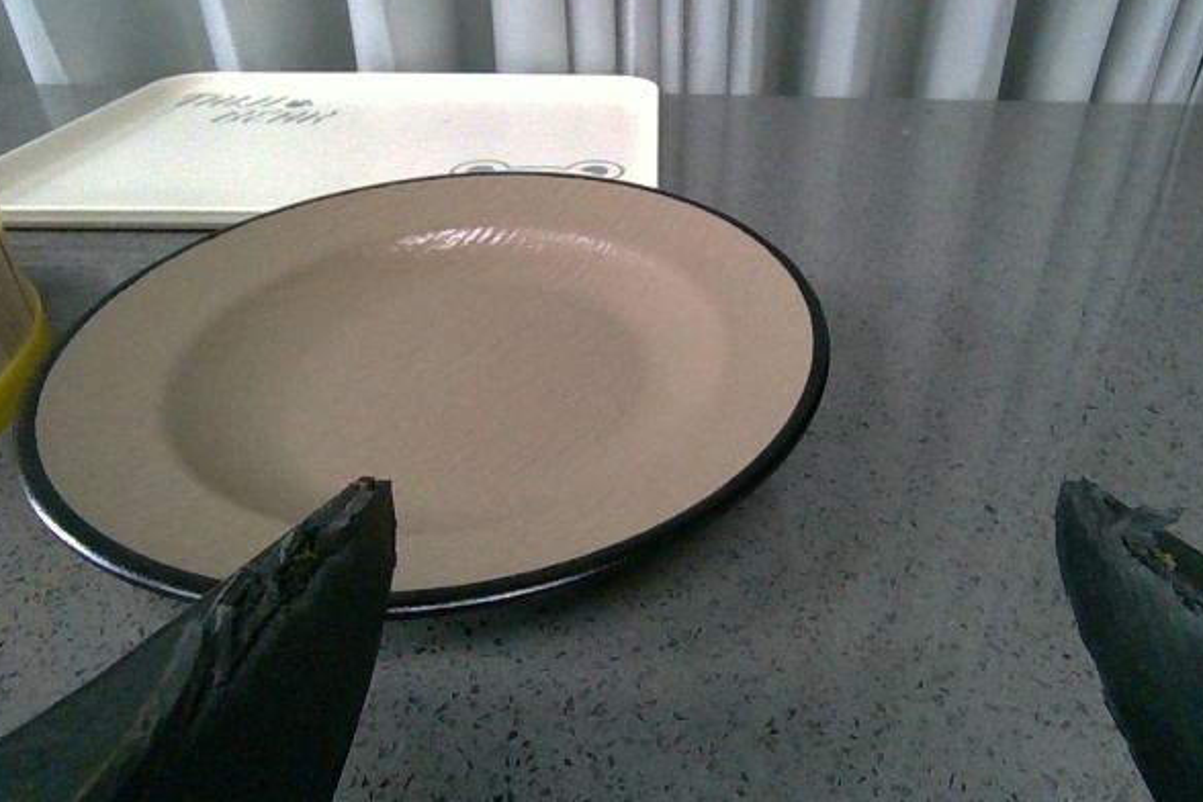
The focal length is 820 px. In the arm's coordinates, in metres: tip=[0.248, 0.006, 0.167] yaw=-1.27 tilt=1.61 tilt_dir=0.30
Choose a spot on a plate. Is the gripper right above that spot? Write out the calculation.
Plate: at (573, 363)
Where the gripper would land: below the picture
Offset right in the picture ≈ -0.035 m
Offset up in the picture ≈ 0.172 m
Picture right, in the arm's axes = (cos(yaw), sin(yaw)) = (cos(-1.27), sin(-1.27)) = (0.296, -0.955)
Picture up, in the arm's axes = (-sin(yaw), cos(yaw)) = (0.955, 0.296)
Move = offset right × picture right + offset up × picture up = -0.035 × (0.296, -0.955) + 0.172 × (0.955, 0.296) = (0.154, 0.084) m
Target = tip + move = (0.248, 0.006) + (0.154, 0.084) = (0.402, 0.090) m
Distance to move = √(0.154² + 0.084²) = 0.175 m
Lined up (within 0.02 m)? 0.175 ≥ 0.02, so no
